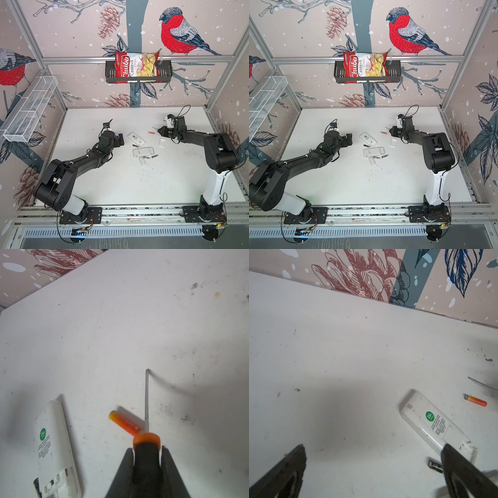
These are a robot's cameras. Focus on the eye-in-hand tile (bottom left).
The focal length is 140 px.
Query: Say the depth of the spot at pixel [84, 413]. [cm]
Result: 20.3 cm, roughly.
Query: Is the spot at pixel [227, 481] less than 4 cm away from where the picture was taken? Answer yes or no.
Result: No
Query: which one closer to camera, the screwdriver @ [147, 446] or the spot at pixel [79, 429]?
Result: Closer: the screwdriver @ [147, 446]
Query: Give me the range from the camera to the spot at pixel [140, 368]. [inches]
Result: It's 6.3 in away.
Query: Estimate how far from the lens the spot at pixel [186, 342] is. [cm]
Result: That's 13.3 cm.
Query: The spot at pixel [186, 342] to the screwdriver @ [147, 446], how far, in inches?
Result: Around 3.8 in, point to point.
